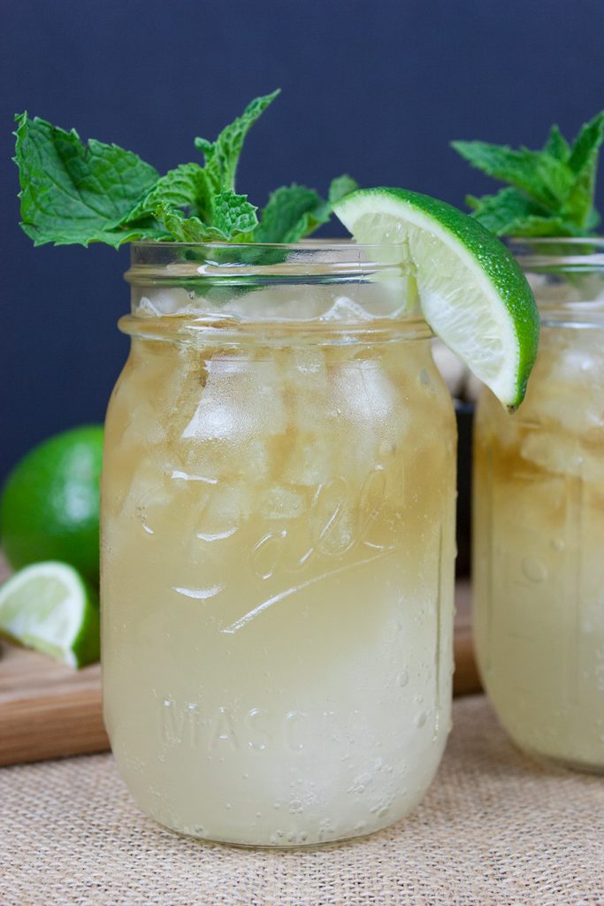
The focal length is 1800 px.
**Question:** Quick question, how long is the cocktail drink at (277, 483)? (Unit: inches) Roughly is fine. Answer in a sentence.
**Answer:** My estimate is 6 inches.

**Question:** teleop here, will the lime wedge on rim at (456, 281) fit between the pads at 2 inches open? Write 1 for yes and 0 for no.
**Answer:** 1

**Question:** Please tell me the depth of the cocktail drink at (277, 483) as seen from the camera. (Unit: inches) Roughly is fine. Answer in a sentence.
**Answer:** Its depth is about 15 inches.

